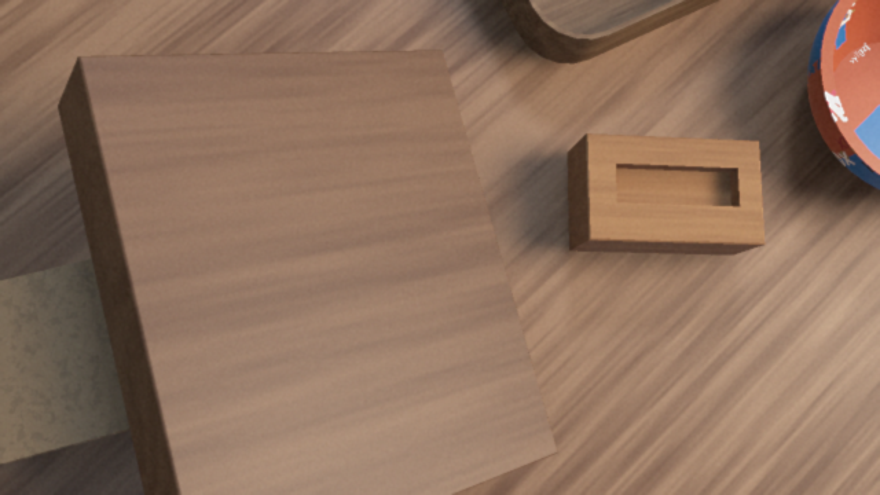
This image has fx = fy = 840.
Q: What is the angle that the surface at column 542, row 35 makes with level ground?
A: 90°
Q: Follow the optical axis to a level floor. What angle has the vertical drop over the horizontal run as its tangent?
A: 78°
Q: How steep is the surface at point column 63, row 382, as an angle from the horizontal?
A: 0°
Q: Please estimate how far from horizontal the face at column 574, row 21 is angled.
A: 0°
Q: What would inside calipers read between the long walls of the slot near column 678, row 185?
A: 0.5 in
